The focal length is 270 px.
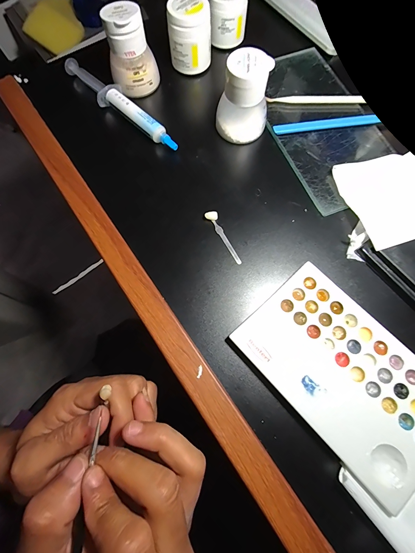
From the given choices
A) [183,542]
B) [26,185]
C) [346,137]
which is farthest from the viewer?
[26,185]

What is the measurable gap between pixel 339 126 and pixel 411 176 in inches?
3.38

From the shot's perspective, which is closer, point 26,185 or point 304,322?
point 304,322

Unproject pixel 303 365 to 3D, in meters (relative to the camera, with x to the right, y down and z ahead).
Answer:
(0.070, 0.065, 0.197)

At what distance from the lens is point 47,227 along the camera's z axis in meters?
1.184

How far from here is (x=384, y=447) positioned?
18.0 centimetres

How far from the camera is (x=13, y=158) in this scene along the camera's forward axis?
128.4 centimetres

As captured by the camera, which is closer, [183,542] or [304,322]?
[183,542]

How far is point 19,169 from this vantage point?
50.33 inches

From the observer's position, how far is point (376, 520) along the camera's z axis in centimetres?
16.6

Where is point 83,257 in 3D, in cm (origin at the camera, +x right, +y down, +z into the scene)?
(-51.4, -7.8, 110.6)

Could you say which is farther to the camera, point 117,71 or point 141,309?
point 117,71

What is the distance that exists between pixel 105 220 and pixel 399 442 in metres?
0.285

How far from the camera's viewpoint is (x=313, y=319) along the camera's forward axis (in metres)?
0.208

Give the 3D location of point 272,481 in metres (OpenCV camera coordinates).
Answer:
(0.044, 0.138, 0.180)

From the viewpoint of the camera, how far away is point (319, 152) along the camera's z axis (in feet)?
0.877

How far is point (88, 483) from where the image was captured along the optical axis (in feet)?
0.477

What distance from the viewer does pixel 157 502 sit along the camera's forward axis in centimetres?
14.1

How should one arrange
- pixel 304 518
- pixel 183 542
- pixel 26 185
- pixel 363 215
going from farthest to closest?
1. pixel 26 185
2. pixel 363 215
3. pixel 304 518
4. pixel 183 542

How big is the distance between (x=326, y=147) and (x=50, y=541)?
1.162ft

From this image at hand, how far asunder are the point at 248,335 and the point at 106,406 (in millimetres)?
113

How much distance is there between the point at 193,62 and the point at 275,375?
1.065 ft

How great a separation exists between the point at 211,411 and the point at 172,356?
4.9cm
